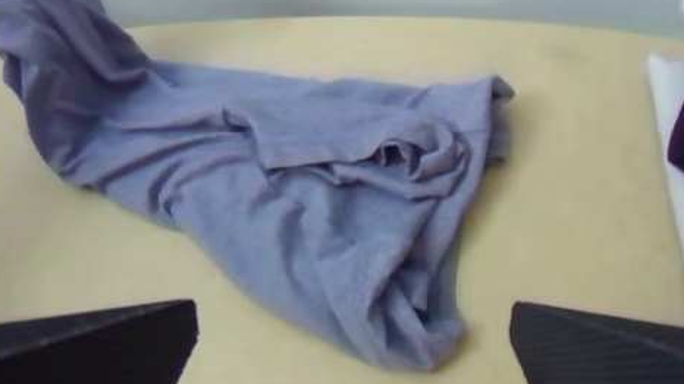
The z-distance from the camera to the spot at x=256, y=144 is 38.7cm.
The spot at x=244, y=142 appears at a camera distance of 39.2cm.
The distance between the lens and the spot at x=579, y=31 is 40.3cm.
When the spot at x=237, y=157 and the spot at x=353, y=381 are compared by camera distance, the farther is the spot at x=237, y=157.
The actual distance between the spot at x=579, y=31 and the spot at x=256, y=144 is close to 30.1cm.
